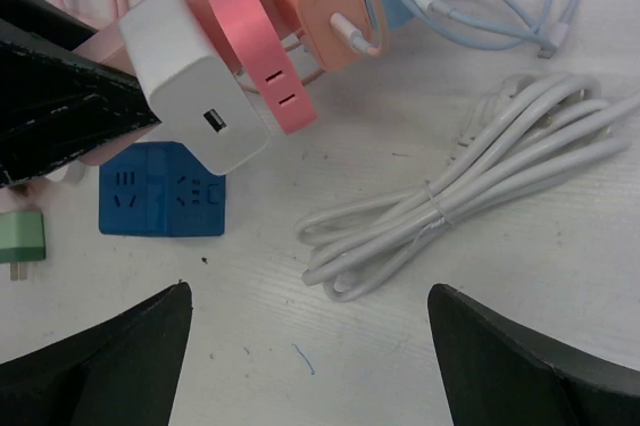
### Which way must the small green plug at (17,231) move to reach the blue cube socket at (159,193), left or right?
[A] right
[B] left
[A] right

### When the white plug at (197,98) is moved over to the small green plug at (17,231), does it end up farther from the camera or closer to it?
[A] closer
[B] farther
[B] farther

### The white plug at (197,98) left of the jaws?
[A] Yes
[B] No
[A] Yes

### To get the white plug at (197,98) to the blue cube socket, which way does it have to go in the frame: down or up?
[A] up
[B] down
[B] down

